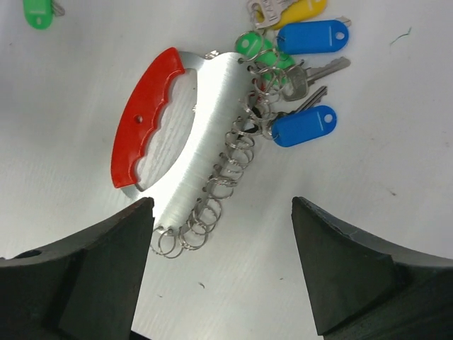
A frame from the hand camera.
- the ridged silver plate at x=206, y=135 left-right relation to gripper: left
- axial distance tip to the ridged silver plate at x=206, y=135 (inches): 2.9
